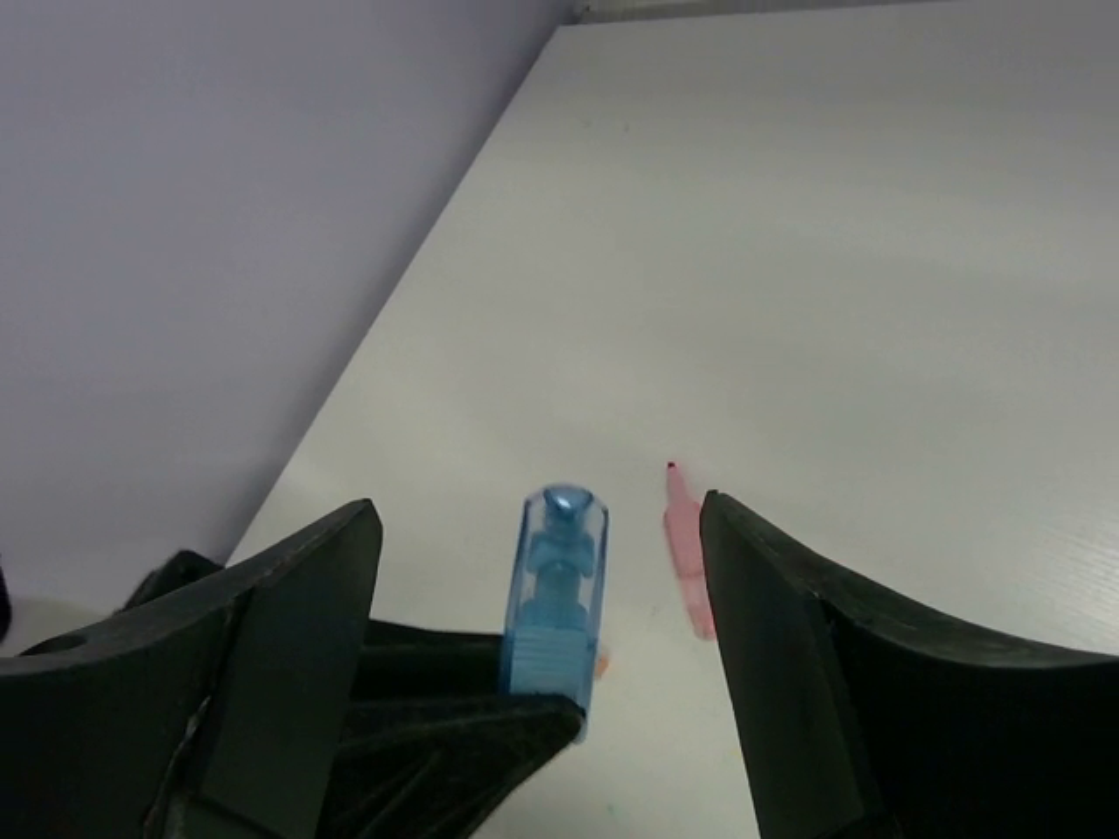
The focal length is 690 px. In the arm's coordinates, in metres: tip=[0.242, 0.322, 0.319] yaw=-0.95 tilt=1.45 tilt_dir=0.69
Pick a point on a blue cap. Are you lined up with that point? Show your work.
Blue cap: at (553, 616)
Spot straight below the gripper: (834, 711)
Offset right in the picture ≈ -0.017 m
Offset up in the picture ≈ -0.010 m (measured in the arm's xy plane; from this camera angle, the point appears above the landing spot)
Picture right, in the arm's axes = (cos(yaw), sin(yaw)) = (cos(-0.95), sin(-0.95)) = (0.582, -0.813)
Picture up, in the arm's axes = (-sin(yaw), cos(yaw)) = (0.813, 0.582)
Move = offset right · picture right + offset up · picture up = -0.017 · (0.582, -0.813) + (-0.010) · (0.813, 0.582) = (-0.018, 0.008) m
New position = tip + move = (0.242, 0.322) + (-0.018, 0.008) = (0.224, 0.330) m
Distance to move = √((-0.018)² + 0.008²) = 0.01970 m
Lined up (within 0.02 m)? 0.01970 < 0.02, so yes
